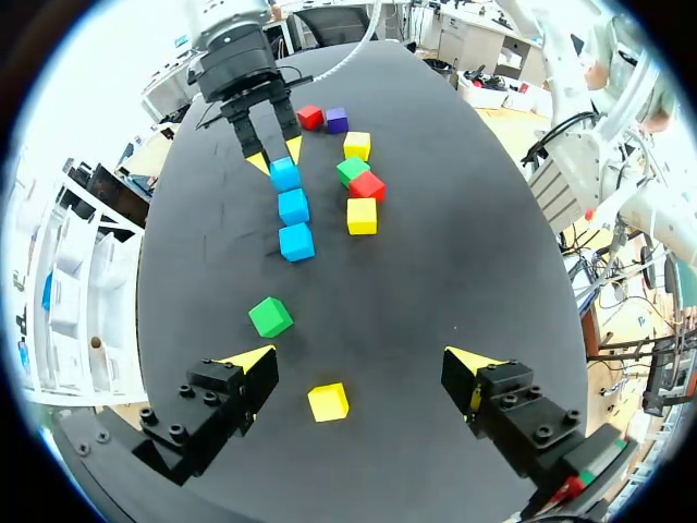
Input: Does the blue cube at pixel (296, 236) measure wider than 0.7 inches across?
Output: Yes.
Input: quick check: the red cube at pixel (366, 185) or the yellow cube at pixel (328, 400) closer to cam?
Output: The yellow cube is in front.
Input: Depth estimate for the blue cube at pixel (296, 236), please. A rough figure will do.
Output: Its depth is about 23 centimetres.
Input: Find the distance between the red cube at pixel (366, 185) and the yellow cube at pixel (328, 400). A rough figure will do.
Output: Looks like 23 centimetres.
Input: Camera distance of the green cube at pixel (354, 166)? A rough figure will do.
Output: Roughly 26 centimetres from the viewpoint.
